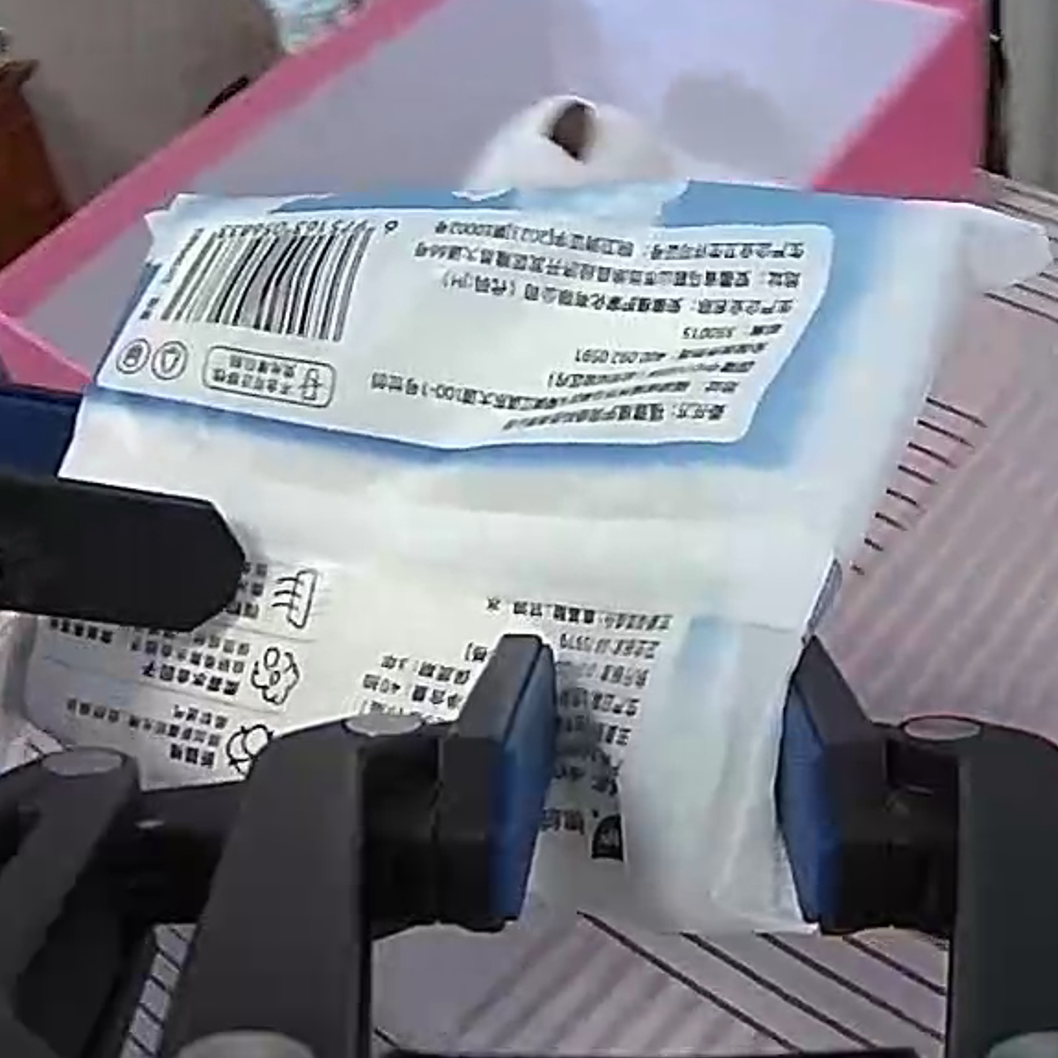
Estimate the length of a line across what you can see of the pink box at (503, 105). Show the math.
Physical span: about 30.2 cm
Edges: (101, 193), (982, 2)
Apparent span = sqrt((982 - 101)^2 + (193 - 2)^2) = 901 px
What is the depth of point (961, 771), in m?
0.10
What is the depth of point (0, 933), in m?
0.07
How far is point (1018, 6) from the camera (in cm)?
127.4
